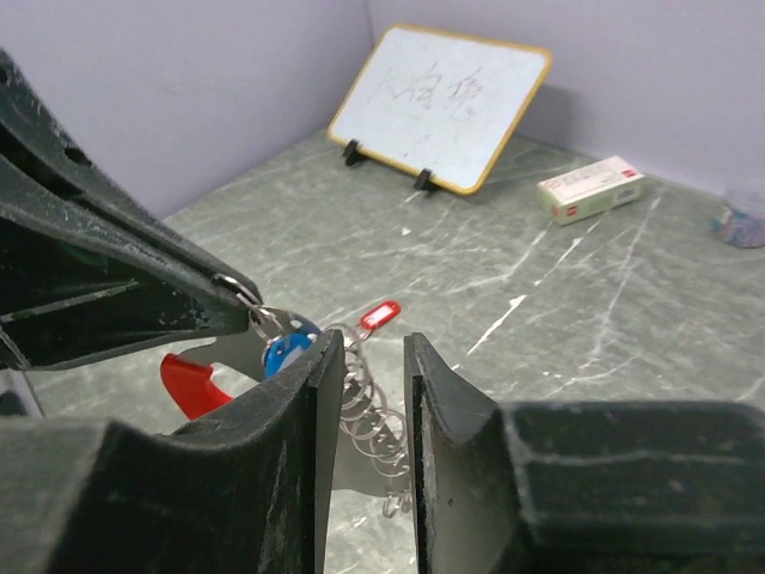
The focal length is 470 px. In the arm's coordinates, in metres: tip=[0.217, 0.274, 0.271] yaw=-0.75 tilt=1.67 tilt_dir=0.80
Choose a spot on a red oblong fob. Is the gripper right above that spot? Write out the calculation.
Red oblong fob: pixel (373, 319)
Spot straight below the gripper: (442, 567)
Error right in the image ~ -0.055 m
Error up in the image ~ 0.235 m
Image right, in the arm's axes = (cos(yaw), sin(yaw)) = (cos(-0.75), sin(-0.75)) = (0.732, -0.682)
Image up, in the arm's axes = (-sin(yaw), cos(yaw)) = (0.682, 0.732)
Move = error right * image right + error up * image up = -0.055 * (0.732, -0.682) + 0.235 * (0.682, 0.732) = (0.120, 0.210) m
New position = tip + move = (0.217, 0.274) + (0.120, 0.210) = (0.337, 0.484) m
Distance to move = sqrt(0.120**2 + 0.210**2) = 0.242 m
Lined up (within 0.02 m)? 0.242 >= 0.02, so no
